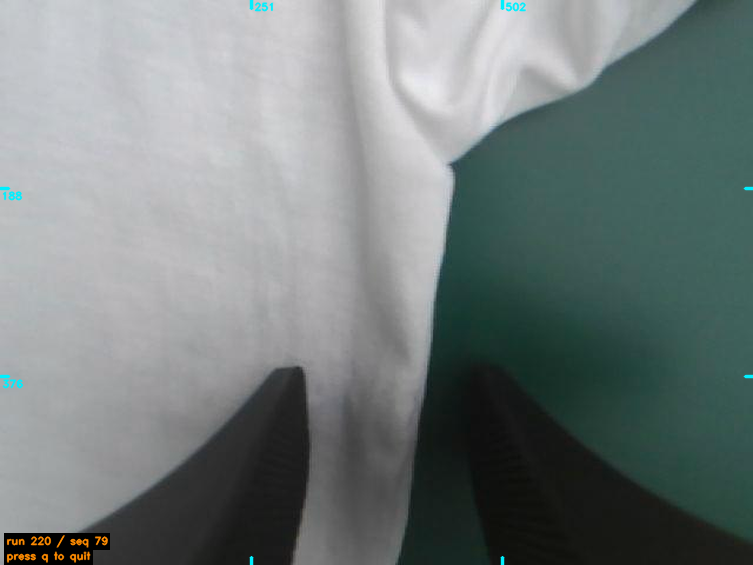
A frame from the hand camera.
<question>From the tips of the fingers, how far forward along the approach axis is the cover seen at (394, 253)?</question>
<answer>~0.006 meters</answer>
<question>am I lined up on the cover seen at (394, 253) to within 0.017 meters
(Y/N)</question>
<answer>N</answer>
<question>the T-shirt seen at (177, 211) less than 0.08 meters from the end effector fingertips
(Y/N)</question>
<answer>Y</answer>
